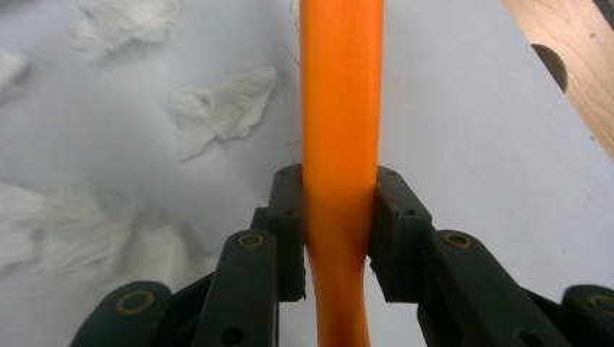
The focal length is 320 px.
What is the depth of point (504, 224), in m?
0.20
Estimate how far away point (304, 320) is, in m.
0.17
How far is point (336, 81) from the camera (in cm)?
8.1
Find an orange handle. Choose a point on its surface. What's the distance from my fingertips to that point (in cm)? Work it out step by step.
Where the fingertips would meet: pixel (331, 197), depth ≈ 11.2 cm
Orange handle: pixel (339, 22), depth ≈ 7.8 cm
Ahead = object depth - fingertip depth = 7.8 - 11.2 = -3.4 cm
Right of the fingertips ≈ -0.1 cm
Down from the fingertips ≈ -4.6 cm
Total distance = sqrt(ahead^2 + right^2 + down^2) = sqrt((-3.4)^2 + (-0.1)^2 + (-4.6)^2) = 5.7 cm
